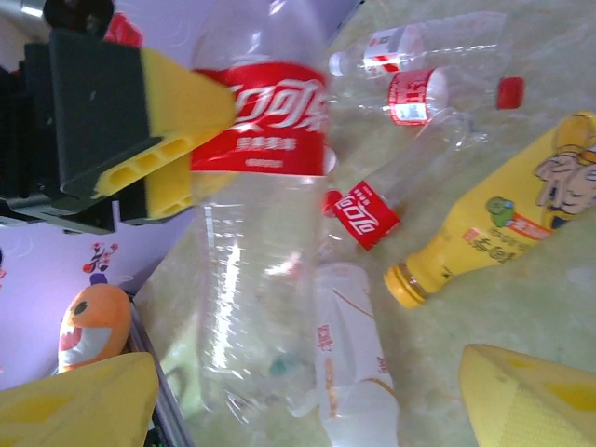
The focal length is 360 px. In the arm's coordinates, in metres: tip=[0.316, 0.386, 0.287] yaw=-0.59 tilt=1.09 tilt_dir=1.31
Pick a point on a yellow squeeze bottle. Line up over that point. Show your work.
Yellow squeeze bottle: at (507, 219)
Spot straight below the gripper: (488, 420)
Error right in the image ≈ 0.062 m
Error up in the image ≈ 0.129 m
Image right, in the arm's axes = (cos(yaw), sin(yaw)) = (cos(-0.59), sin(-0.59)) = (0.831, -0.556)
Image up, in the arm's axes = (-sin(yaw), cos(yaw)) = (0.556, 0.831)
Move = error right · image right + error up · image up = 0.062 · (0.831, -0.556) + 0.129 · (0.556, 0.831) = (0.123, 0.073) m
Goal = tip + move = (0.316, 0.386) + (0.123, 0.073) = (0.439, 0.459) m
Length of the move = √(0.123² + 0.073²) = 0.143 m
Lined up before the move (within 0.02 m)? 0.143 ≥ 0.02, so no
